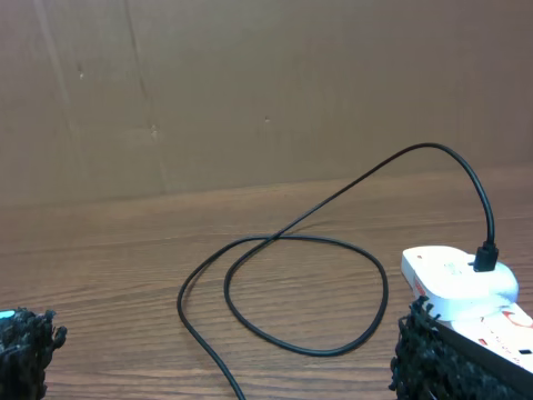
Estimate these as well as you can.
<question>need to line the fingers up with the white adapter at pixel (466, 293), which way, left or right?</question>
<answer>right</answer>
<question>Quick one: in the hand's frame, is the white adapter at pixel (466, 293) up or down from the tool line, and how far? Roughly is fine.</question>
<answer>down by 11 cm</answer>
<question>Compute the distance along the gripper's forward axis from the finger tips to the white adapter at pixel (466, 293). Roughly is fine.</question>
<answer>15 cm</answer>
